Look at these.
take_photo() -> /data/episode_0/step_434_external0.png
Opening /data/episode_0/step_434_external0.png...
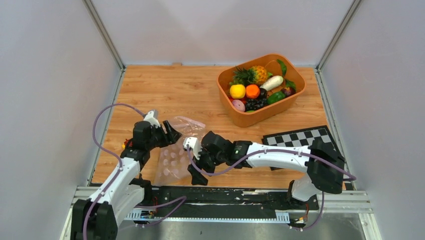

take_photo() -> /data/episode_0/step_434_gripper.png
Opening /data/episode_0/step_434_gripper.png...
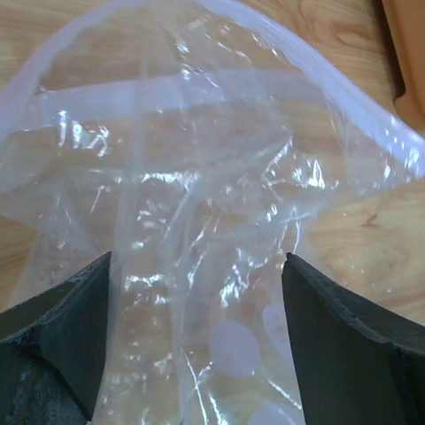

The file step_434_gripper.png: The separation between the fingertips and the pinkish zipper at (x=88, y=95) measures 11.1 centimeters.
